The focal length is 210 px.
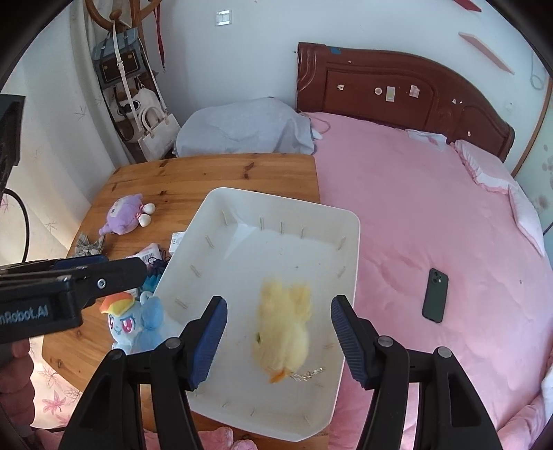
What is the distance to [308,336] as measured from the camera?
28.8 centimetres

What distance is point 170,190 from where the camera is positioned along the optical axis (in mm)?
460

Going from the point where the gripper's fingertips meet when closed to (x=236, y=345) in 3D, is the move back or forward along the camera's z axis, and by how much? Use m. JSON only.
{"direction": "forward", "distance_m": 0.150}

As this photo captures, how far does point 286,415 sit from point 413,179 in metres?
0.832

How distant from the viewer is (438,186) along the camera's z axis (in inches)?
26.41

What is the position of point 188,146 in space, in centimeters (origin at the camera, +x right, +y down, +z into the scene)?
(-33.8, -36.3, 68.5)

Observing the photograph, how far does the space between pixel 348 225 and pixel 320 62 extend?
0.856 m

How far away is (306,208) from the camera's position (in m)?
0.323

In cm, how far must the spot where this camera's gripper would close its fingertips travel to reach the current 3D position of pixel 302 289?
20.2

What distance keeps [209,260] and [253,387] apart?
0.216m

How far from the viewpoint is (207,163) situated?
51.4 centimetres

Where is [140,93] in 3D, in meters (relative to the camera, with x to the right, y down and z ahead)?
(-0.563, -0.608, 0.560)

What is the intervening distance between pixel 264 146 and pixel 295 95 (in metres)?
0.488

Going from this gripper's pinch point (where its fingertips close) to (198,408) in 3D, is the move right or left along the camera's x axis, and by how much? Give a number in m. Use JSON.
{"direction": "left", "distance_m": 0.090}

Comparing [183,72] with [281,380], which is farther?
[183,72]

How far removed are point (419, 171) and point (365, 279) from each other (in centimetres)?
58.4

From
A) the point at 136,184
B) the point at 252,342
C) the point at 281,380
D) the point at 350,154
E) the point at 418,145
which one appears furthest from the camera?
the point at 418,145

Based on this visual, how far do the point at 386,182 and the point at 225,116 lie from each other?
26.32 inches

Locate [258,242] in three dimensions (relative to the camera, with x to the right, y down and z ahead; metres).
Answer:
(-0.038, -0.003, 0.377)

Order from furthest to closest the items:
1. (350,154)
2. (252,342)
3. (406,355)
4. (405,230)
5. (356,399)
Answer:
(350,154)
(405,230)
(356,399)
(252,342)
(406,355)

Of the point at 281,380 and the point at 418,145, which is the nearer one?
the point at 281,380

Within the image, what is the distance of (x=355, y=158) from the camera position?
0.709 m

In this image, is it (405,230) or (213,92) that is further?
(213,92)

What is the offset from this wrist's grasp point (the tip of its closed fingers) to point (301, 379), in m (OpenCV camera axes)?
(0.029, 0.149, 0.121)

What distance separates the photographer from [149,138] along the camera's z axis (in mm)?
654

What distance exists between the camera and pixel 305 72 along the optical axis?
28.50 inches

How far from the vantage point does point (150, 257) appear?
1.092ft
